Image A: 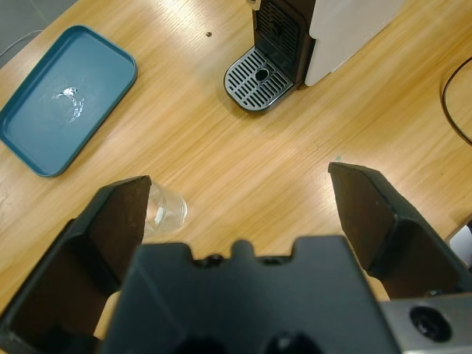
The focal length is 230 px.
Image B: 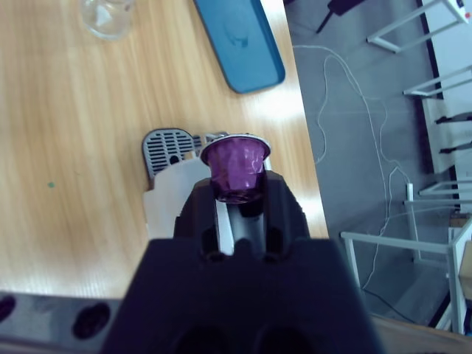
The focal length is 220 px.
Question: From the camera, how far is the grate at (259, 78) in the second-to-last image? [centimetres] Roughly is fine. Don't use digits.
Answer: Thirty-three centimetres.

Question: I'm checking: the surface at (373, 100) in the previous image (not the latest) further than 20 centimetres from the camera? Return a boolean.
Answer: True

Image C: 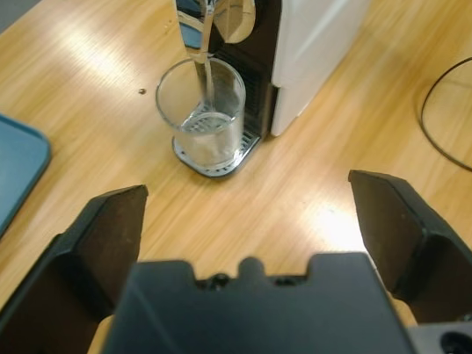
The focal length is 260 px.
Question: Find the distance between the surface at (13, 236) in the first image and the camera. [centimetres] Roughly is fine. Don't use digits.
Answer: Thirty-five centimetres.

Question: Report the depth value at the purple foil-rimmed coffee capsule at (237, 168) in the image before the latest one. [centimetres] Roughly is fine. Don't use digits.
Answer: Twelve centimetres.

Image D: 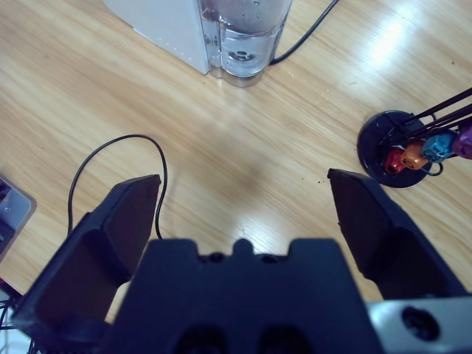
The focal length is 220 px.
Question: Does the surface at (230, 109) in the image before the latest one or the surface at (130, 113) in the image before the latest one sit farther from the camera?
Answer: The surface at (130, 113) in the image before the latest one.

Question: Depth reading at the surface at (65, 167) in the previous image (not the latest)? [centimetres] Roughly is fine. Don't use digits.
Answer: Thirty-one centimetres.

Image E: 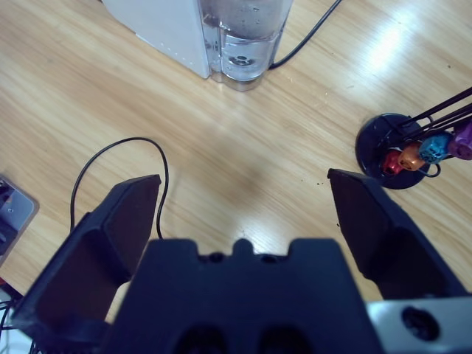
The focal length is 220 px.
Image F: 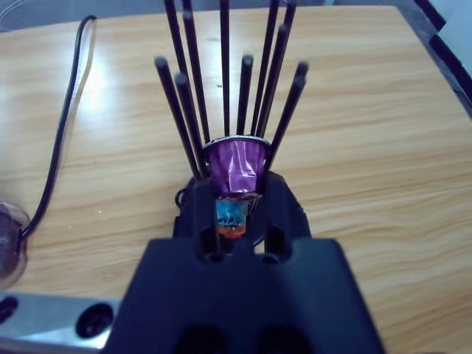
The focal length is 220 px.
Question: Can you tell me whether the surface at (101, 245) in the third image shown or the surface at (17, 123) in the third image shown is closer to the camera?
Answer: The surface at (101, 245) in the third image shown.

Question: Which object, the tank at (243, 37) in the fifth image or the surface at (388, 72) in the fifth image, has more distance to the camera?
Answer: The surface at (388, 72) in the fifth image.

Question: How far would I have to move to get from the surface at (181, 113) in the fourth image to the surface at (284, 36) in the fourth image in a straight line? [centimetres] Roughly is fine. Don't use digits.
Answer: Nineteen centimetres.

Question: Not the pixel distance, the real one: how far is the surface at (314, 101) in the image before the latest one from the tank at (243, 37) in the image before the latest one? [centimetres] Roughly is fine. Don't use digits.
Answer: Fifteen centimetres.

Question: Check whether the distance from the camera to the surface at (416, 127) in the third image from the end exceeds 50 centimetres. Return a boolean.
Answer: False

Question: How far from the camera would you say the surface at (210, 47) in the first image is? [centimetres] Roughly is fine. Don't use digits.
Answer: Thirty-eight centimetres.

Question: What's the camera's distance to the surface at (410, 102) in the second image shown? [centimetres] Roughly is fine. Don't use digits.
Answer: Two hundred sixty-four centimetres.

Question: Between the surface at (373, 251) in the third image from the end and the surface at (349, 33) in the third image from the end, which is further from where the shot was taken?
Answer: The surface at (349, 33) in the third image from the end.

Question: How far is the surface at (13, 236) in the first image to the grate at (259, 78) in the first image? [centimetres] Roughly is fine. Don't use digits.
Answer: Forty-four centimetres.

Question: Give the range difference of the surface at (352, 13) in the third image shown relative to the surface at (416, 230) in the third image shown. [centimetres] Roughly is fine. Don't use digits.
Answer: Nineteen centimetres.

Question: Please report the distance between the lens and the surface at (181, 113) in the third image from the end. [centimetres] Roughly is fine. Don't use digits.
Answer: Thirty centimetres.

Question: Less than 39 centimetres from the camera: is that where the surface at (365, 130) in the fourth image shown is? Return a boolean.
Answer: True

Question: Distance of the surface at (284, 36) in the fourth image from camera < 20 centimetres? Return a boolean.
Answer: False

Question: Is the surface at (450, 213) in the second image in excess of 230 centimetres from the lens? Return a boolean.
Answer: True

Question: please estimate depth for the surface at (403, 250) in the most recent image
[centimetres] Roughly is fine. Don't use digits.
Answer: Twenty-five centimetres.

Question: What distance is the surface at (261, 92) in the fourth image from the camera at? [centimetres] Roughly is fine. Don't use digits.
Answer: Thirty-one centimetres.

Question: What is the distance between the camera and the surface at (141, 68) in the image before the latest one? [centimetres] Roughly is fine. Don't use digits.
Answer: Thirty-one centimetres.

